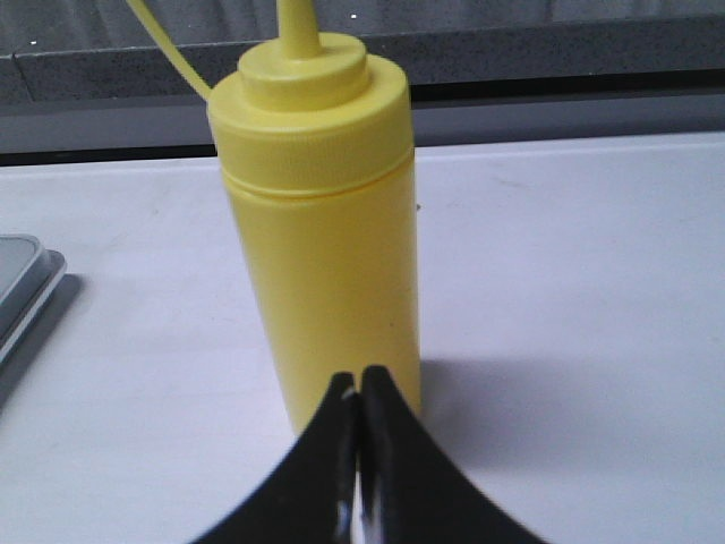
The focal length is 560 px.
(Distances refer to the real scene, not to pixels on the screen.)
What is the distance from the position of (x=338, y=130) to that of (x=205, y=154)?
0.373 metres

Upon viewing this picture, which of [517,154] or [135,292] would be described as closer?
[135,292]

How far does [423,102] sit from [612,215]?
7.06 inches

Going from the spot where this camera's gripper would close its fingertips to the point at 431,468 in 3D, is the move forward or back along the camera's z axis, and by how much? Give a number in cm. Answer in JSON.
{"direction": "back", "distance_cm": 4.0}

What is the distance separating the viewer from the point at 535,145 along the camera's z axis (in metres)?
0.458

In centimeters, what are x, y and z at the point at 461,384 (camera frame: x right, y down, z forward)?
(5.1, 6.3, 28.0)

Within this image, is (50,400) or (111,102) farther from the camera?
(111,102)

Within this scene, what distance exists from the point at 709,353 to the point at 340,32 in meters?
0.333

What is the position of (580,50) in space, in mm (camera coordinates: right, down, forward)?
(166, -156, 421)

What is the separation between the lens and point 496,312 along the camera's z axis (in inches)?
12.44

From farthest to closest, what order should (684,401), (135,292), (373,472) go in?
(135,292) > (684,401) > (373,472)

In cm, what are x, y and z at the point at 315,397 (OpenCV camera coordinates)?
(-1.8, 5.8, 23.2)

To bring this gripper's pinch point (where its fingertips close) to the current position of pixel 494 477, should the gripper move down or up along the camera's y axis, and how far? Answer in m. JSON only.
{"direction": "down", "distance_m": 0.062}

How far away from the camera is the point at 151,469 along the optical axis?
0.845 feet

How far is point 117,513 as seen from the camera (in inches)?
9.54

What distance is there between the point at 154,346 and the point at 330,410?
25.2 centimetres

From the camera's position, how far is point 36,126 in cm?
49.0

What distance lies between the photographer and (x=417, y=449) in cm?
8.2

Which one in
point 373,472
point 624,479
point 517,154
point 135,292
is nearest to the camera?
point 373,472

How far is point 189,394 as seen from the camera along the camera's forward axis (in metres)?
0.289

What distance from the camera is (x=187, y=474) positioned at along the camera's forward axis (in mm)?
255

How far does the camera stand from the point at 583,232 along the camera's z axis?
0.366m

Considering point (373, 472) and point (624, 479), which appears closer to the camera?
point (373, 472)

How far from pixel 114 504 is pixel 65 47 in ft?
1.189

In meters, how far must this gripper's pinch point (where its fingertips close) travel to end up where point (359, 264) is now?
0.080

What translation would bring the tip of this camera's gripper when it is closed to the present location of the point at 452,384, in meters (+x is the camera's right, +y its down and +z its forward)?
(0.044, 0.031, 0.164)

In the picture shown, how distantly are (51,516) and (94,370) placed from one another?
0.082 m
